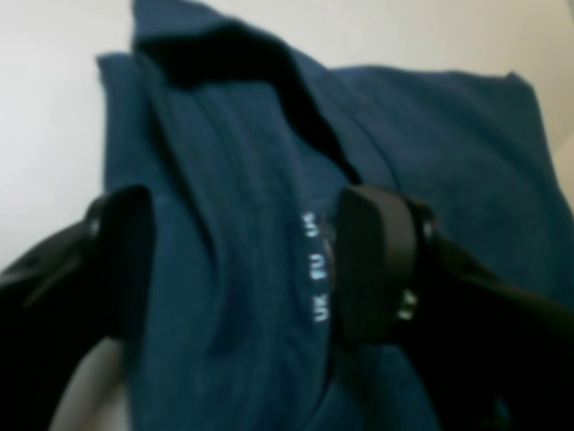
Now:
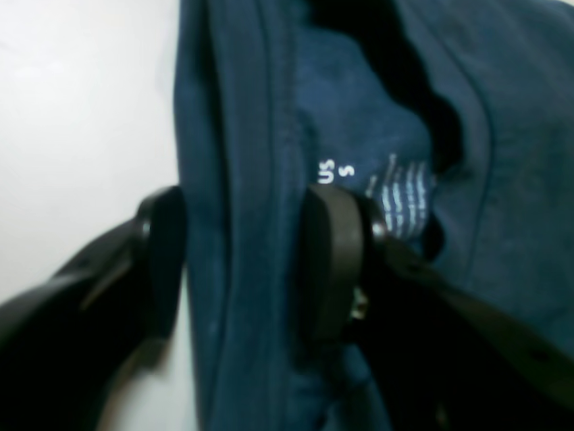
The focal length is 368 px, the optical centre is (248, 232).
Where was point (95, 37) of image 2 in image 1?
out of view
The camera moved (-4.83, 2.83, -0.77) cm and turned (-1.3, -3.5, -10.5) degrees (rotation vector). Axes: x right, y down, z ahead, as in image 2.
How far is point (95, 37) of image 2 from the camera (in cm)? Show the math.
Same point in image 1: out of view, so can't triangulate
Estimated depth: about 11.2 cm
